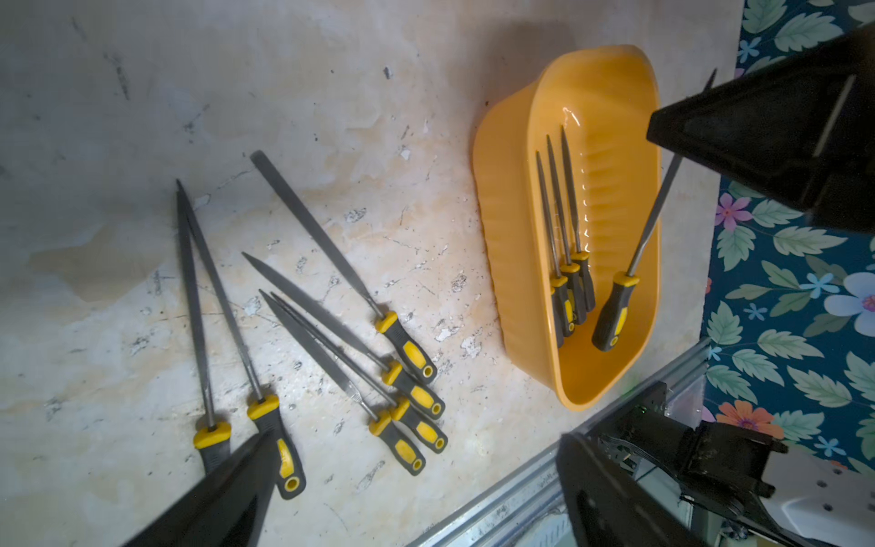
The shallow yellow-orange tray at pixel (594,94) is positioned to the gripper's right.
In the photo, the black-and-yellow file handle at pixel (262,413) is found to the left of the gripper.
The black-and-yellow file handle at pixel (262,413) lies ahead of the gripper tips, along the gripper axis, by 58 mm.
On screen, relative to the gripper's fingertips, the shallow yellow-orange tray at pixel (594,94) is higher.
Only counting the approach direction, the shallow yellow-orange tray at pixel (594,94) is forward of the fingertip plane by 239 mm.
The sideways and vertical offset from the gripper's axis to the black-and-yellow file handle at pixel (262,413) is 92 mm left and 55 mm down.
